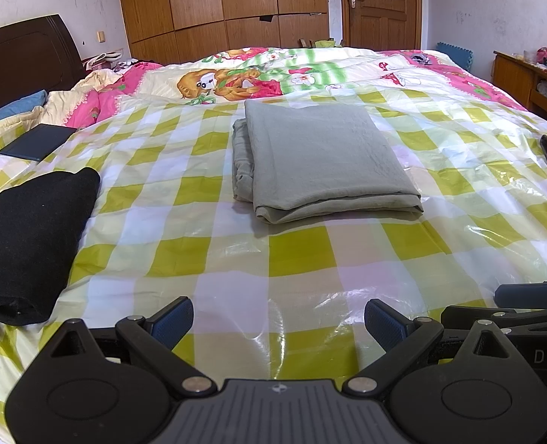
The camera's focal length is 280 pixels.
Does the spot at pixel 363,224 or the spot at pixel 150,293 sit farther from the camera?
The spot at pixel 363,224
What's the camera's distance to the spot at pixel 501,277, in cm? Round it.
About 18 cm
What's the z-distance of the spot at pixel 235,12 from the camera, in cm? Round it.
About 172 cm
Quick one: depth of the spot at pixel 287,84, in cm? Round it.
About 63 cm
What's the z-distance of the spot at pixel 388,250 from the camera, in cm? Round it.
About 22 cm
